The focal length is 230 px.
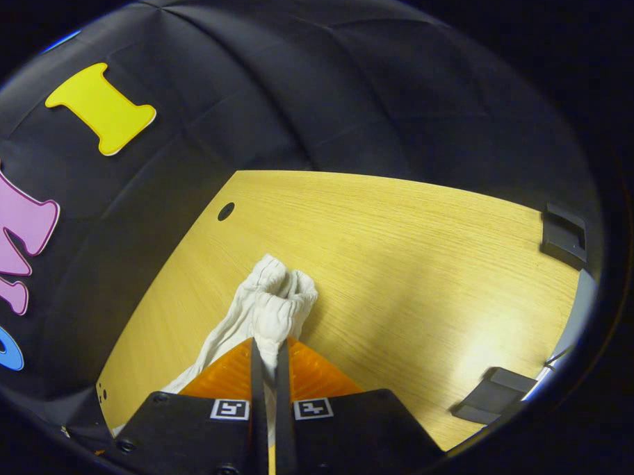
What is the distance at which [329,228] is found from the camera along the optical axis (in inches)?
10.68

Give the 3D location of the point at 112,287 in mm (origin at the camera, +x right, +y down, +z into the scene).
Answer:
(-507, 145, 370)

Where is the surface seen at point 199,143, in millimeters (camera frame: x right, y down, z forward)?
(-302, -299, 495)

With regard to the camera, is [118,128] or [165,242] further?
[165,242]

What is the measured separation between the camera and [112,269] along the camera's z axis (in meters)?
0.373

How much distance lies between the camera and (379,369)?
14.3cm

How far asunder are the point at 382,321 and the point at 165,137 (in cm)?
61.8

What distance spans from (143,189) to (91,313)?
0.411 meters

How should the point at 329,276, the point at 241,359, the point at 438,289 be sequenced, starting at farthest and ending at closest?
the point at 329,276 → the point at 438,289 → the point at 241,359

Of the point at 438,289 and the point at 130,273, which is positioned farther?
the point at 130,273

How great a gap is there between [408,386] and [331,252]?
17.4cm

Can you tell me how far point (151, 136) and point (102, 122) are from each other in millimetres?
147

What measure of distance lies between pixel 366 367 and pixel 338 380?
3.25 inches

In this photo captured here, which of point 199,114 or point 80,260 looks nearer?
point 80,260

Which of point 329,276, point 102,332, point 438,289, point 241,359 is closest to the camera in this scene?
point 241,359

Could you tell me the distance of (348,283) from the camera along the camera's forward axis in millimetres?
212

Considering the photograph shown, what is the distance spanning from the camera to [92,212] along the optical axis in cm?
31.1

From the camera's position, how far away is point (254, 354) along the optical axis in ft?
0.352

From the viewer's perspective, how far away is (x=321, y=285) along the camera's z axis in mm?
224

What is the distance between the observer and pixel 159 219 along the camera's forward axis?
45.9cm

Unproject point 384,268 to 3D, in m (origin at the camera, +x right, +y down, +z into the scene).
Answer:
(0.065, 0.032, 0.204)

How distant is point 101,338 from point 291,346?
63.1 cm

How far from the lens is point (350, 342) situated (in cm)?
17.1
